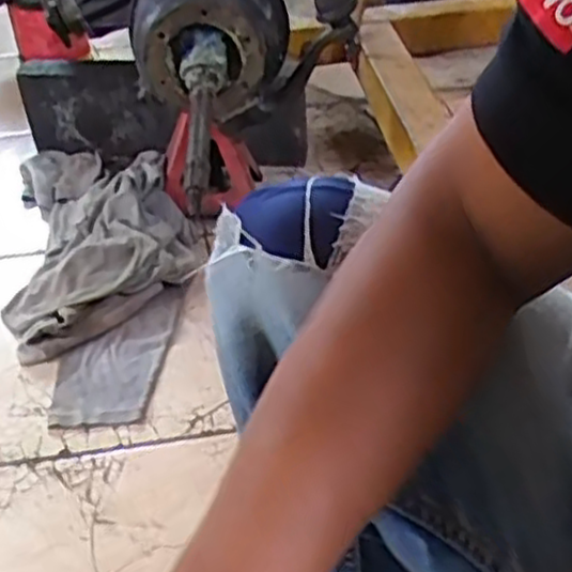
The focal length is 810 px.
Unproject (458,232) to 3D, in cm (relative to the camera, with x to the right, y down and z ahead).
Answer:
(7.2, -2.2, 34.0)

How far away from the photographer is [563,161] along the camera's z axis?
0.956 ft

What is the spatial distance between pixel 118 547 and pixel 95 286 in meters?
0.357

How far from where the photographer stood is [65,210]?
117.0cm

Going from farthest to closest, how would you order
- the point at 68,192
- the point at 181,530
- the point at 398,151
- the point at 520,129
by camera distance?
the point at 68,192, the point at 398,151, the point at 181,530, the point at 520,129

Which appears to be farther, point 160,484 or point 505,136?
point 160,484

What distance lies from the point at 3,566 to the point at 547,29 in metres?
0.670

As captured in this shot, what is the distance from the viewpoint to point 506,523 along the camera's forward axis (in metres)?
0.370

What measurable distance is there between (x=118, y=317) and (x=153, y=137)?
36.9cm

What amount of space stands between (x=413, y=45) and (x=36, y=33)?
0.631 m

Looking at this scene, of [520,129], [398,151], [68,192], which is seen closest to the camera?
[520,129]

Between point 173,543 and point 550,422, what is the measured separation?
1.539ft

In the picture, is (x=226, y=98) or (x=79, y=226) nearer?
(x=226, y=98)

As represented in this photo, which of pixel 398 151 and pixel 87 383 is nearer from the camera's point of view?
pixel 87 383

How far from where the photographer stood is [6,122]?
147.9 centimetres

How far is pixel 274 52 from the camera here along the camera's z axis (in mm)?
889

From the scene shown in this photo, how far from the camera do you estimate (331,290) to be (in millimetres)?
354

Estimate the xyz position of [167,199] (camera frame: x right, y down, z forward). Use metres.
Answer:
(-0.164, -0.120, 1.112)

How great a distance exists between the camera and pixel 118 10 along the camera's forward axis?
1158 millimetres

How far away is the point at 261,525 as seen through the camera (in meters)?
0.319

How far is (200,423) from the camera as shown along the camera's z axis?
2.875 ft

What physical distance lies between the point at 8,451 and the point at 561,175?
2.350ft

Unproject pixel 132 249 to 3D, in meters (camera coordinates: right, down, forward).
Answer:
(-0.198, -0.047, 1.029)
